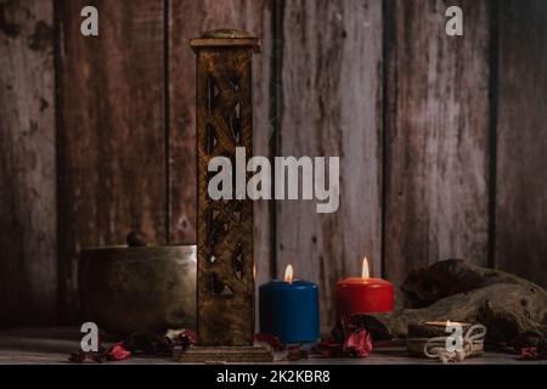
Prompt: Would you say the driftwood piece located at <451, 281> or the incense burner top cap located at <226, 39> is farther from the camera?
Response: I'd go with the driftwood piece.

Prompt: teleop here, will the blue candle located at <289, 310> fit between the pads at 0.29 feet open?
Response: yes

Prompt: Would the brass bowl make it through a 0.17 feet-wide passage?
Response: no

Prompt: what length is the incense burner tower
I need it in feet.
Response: It comes to about 1 foot.

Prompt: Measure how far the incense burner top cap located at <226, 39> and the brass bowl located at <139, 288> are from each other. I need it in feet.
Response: roughly 1 foot

